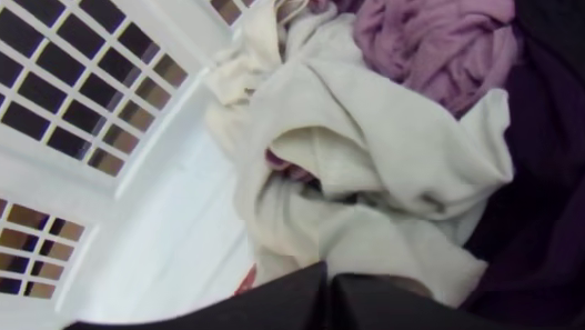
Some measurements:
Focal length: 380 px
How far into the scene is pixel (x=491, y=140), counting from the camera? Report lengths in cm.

11.8

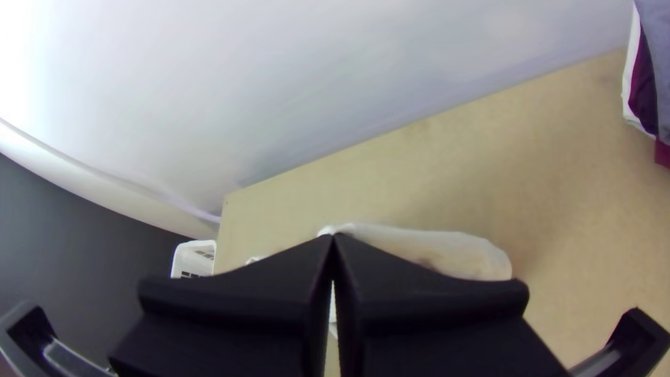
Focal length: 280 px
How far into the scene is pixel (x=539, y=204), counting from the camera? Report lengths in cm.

25.7

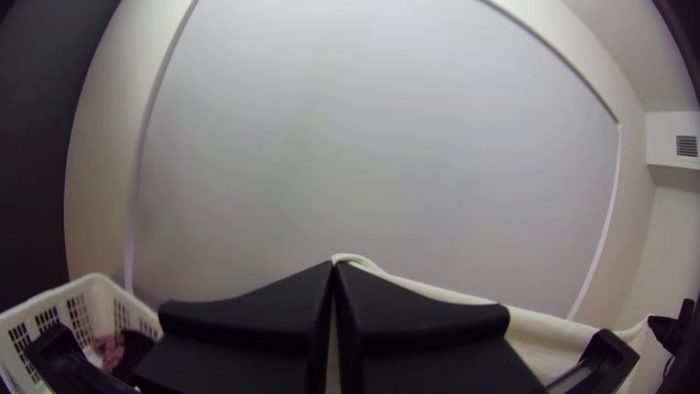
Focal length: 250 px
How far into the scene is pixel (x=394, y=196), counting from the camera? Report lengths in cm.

64.0

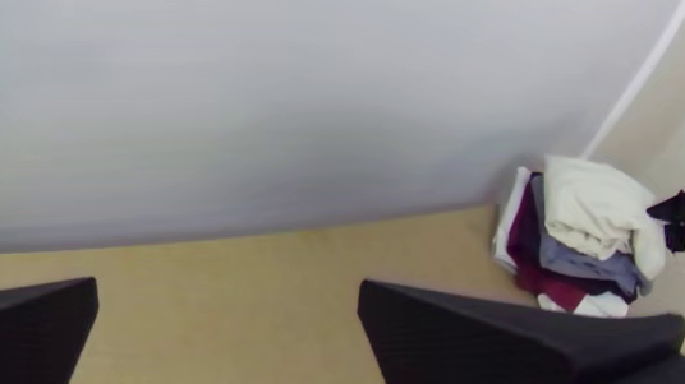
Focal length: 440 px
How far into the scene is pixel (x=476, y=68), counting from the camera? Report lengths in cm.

60.2

